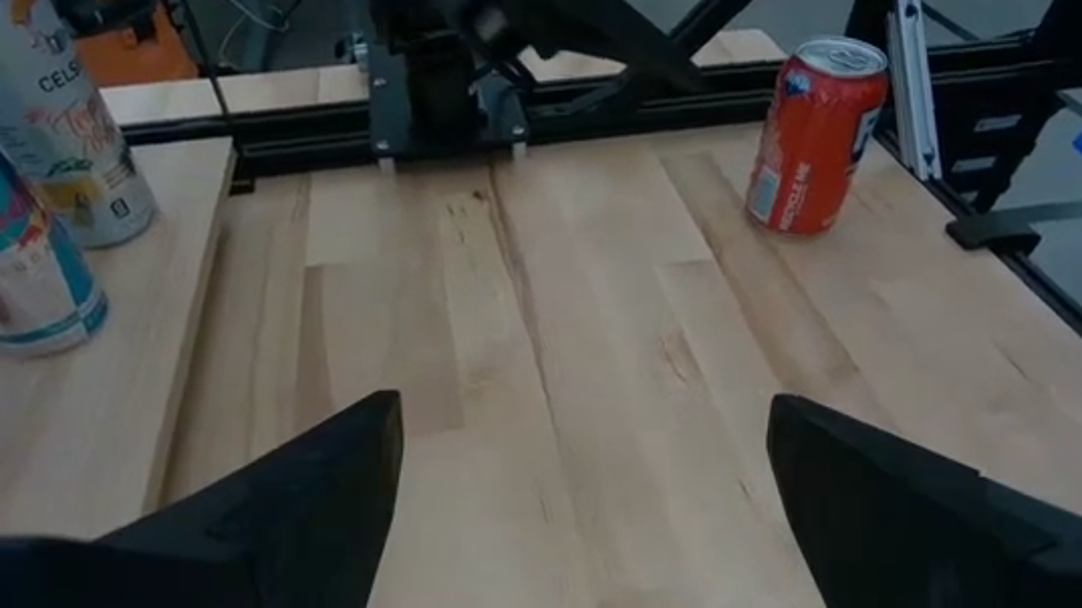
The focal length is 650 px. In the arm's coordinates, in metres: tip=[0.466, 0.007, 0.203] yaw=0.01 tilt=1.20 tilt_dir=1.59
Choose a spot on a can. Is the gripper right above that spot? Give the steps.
Can: pixel (833, 81)
Where the gripper would land: below the image
Gap right in the image ≈ 0.157 m
Gap up in the image ≈ 0.311 m
Image right, in the arm's axes = (cos(yaw), sin(yaw)) = (cos(0.01), sin(0.01)) = (1.000, 0.010)
Image up, in the arm's axes = (-sin(yaw), cos(yaw)) = (-0.010, 1.000)
Move = gap right × image right + gap up × image up = 0.157 × (1.000, 0.010) + 0.311 × (-0.010, 1.000) = (0.154, 0.313) m
New position = tip + move = (0.466, 0.007) + (0.154, 0.313) = (0.620, 0.320) m
Length of the move = √(0.154² + 0.313²) = 0.349 m
Lined up (within 0.02 m)? 0.349 ≥ 0.02, so no
